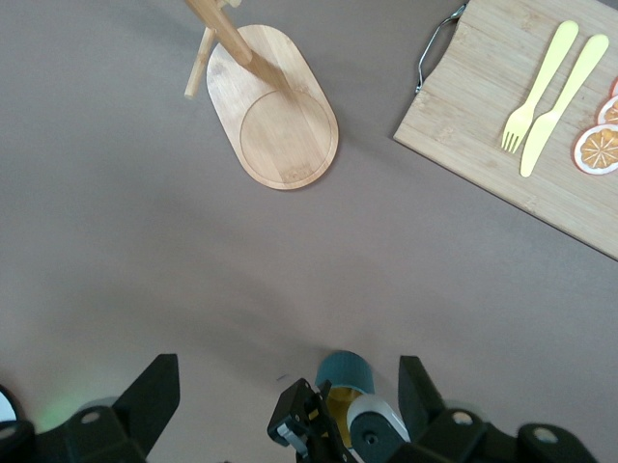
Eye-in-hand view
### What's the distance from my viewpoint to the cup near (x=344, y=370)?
18.2 in

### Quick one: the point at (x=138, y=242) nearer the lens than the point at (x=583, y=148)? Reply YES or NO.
NO

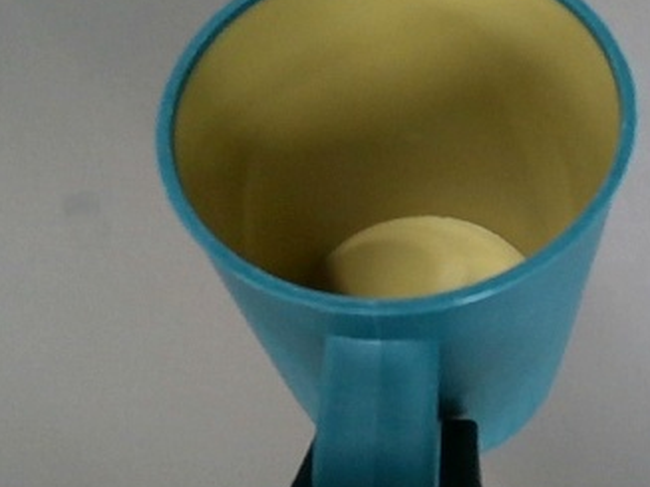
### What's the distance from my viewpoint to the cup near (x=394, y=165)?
7.6 in

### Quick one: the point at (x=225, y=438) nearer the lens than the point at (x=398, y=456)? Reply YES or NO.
NO

